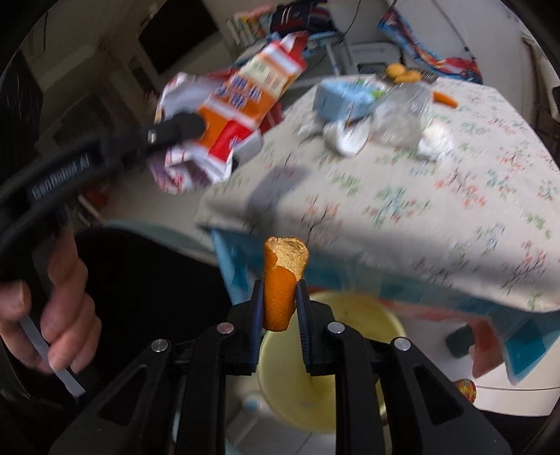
Question: Give the range difference of the spot at (247,167) relative to the spot at (322,319). [cm] Tell me briefly.
Answer: Around 19.8cm deeper.

Question: Which of the spot at (282,390) and the spot at (394,144) is at the greater distance from the camera? Answer in a sentence.
Answer: The spot at (282,390) is further.

Question: closer to camera: the spot at (324,96) or the spot at (161,82)? Tell me briefly.
Answer: The spot at (324,96), it seems.

Question: how far is the spot at (322,319) from the spot at (282,390) in real life
[cm] Tell me briefly.
Answer: About 30.1cm.

Question: More than 9cm between the camera and the spot at (436,279)?
Answer: yep

